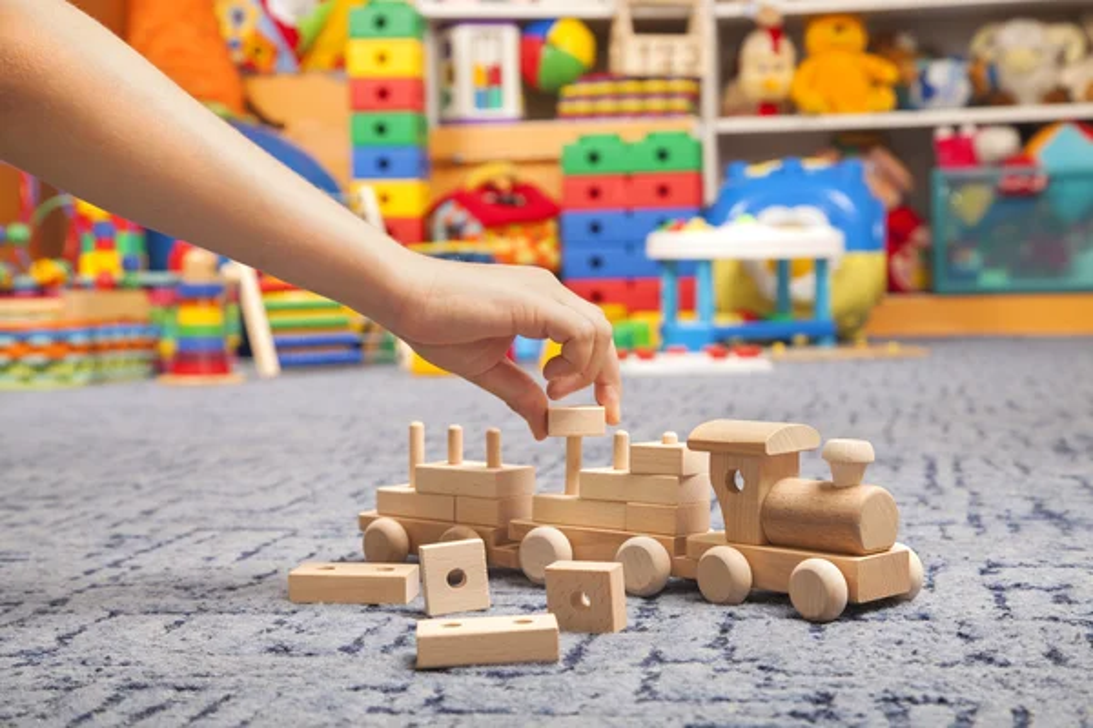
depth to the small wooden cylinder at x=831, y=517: 1056 mm
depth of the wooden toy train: 1135 mm
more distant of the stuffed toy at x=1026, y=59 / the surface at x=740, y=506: the stuffed toy at x=1026, y=59
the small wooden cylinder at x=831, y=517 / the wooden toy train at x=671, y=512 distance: 112 mm
